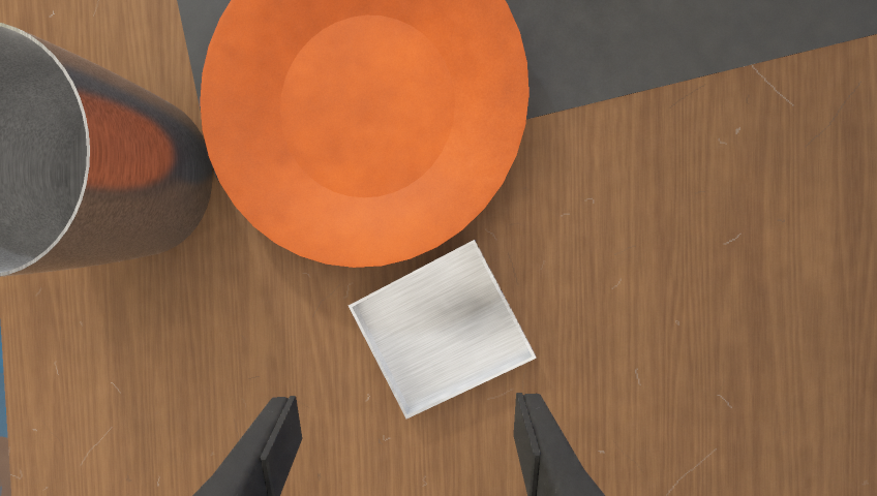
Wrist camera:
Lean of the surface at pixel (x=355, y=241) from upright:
65 degrees
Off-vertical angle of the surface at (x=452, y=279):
90 degrees
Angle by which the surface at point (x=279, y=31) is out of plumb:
67 degrees
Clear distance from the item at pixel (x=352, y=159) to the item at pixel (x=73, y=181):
0.011 metres
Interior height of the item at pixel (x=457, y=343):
0.008 metres
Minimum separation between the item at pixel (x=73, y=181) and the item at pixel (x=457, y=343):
0.117 metres
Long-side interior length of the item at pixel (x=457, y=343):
0.085 metres
